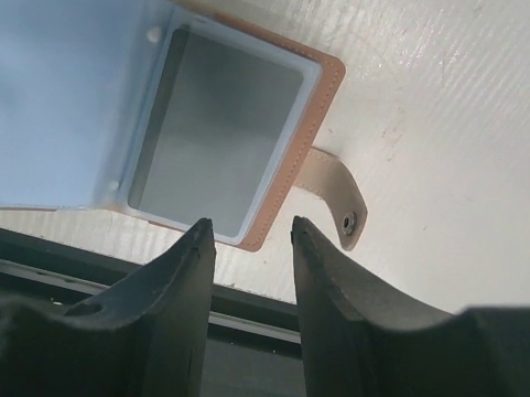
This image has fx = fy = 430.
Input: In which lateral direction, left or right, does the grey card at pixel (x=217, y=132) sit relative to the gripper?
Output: left
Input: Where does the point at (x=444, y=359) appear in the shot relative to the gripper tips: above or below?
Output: below
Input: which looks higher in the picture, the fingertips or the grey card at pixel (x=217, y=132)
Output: the grey card at pixel (x=217, y=132)
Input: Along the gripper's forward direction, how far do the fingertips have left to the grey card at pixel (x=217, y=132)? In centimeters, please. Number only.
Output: 5.3
